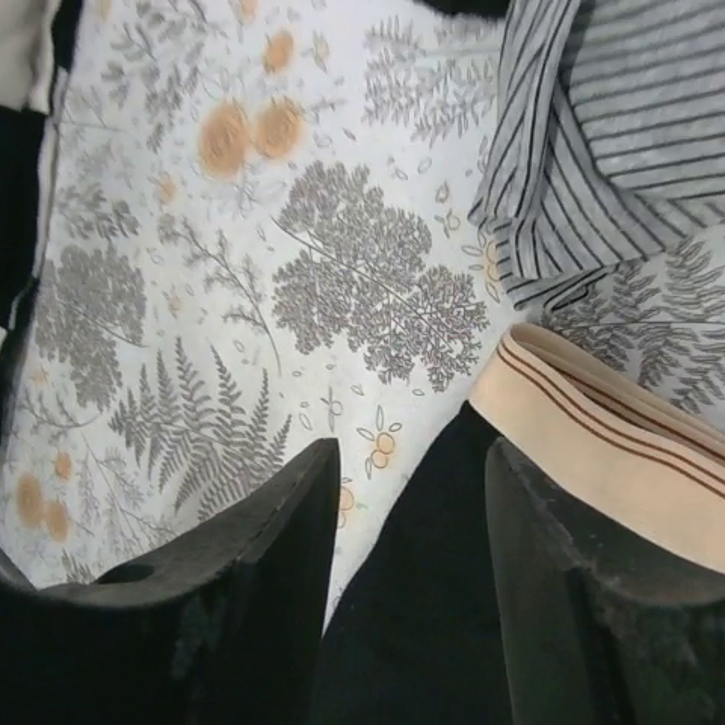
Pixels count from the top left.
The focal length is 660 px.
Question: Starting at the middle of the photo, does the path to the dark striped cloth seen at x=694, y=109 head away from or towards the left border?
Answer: Away from.

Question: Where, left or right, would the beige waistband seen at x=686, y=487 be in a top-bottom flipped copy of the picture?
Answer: Right.

